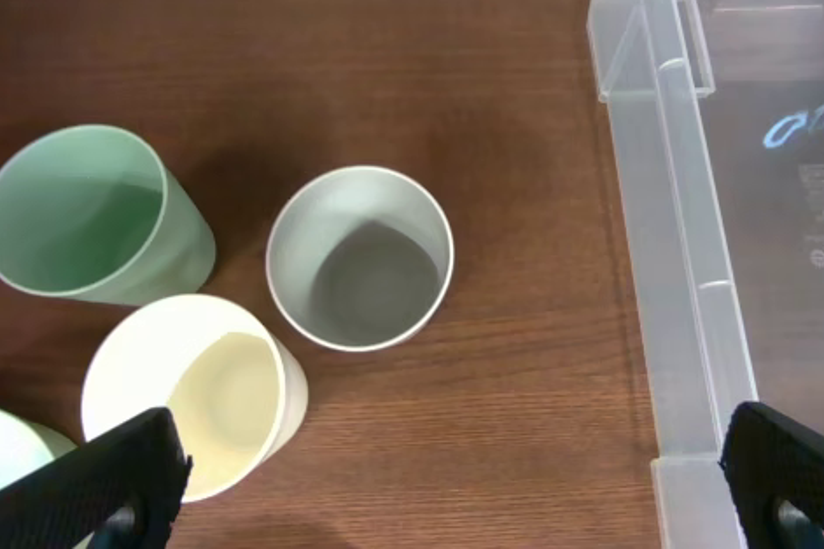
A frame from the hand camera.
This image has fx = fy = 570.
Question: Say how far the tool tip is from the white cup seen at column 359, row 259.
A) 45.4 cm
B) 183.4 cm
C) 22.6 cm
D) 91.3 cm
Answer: C

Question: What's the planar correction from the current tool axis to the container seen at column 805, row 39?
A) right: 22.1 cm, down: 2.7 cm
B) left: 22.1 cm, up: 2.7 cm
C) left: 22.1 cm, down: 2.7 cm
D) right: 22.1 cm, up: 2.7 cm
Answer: D

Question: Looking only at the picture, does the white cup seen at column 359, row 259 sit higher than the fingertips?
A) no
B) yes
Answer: B

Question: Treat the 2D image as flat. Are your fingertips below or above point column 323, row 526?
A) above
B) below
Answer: A

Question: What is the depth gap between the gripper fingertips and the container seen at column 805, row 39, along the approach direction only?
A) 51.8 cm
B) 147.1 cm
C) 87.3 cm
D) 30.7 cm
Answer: D

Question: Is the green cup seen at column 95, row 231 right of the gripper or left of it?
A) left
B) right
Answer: A

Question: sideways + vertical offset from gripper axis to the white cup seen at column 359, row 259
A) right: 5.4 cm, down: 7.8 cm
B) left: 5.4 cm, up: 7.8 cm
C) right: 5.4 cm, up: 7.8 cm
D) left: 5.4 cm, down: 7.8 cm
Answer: D

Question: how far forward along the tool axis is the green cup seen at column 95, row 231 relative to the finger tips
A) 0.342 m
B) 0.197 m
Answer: B

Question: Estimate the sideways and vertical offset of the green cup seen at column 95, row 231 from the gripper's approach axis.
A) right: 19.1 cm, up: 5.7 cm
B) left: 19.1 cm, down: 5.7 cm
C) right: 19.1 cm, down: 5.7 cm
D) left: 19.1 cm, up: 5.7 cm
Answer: B

